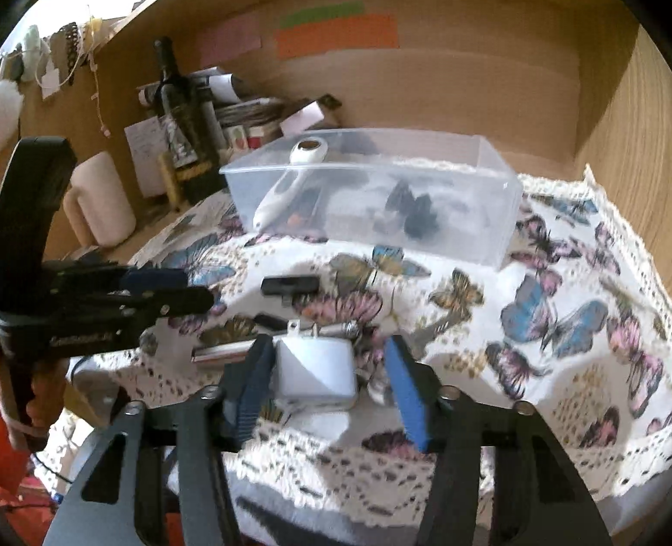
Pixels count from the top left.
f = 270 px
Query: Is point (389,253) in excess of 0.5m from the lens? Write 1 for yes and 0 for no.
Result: 0
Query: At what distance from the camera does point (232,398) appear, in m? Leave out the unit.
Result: 0.068
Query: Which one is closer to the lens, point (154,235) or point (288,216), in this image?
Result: point (288,216)
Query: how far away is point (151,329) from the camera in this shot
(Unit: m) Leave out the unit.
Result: 0.174
